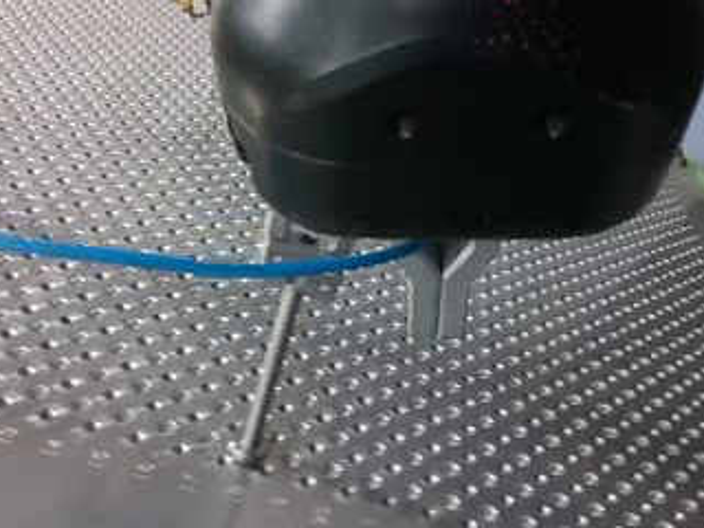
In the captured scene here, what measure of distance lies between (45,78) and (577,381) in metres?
0.473

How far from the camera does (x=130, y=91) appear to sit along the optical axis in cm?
58.1

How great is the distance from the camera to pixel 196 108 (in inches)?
23.19

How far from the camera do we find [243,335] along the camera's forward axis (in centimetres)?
37.8

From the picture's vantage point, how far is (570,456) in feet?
1.212

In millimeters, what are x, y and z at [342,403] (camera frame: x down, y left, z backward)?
(75, 5, -356)

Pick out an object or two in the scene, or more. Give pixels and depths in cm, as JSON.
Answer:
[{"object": "post", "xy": [269, 375], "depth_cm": 28.5}]

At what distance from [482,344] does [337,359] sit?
10.4cm

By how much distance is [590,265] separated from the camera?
0.556m

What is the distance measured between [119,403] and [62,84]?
1.121ft

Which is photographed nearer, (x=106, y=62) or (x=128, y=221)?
(x=128, y=221)

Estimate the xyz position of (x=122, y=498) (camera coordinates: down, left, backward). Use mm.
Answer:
(97, 95, -282)

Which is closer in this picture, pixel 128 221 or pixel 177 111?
pixel 128 221

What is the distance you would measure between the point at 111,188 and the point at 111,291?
4.18 inches

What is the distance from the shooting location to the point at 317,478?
0.314 m

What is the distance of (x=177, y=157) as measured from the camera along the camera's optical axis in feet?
1.693

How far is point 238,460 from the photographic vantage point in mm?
310

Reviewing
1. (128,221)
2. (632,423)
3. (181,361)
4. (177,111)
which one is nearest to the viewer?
(181,361)
